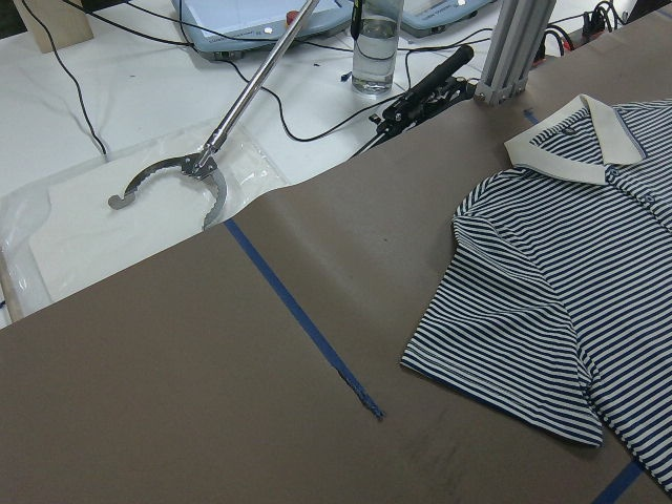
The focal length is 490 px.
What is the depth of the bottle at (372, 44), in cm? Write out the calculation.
Actual size ~ 6.7 cm
Edge pixels: (354, 42), (396, 48)
Apparent size = sqrt((396 - 354)**2 + (48 - 42)**2) = 42 px
Depth = focal length * actual size / apparent size = 490 * 6.7 / 42 = 78.2 cm
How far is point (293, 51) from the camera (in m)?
0.886
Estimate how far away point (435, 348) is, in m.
0.432
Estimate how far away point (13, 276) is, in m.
0.589
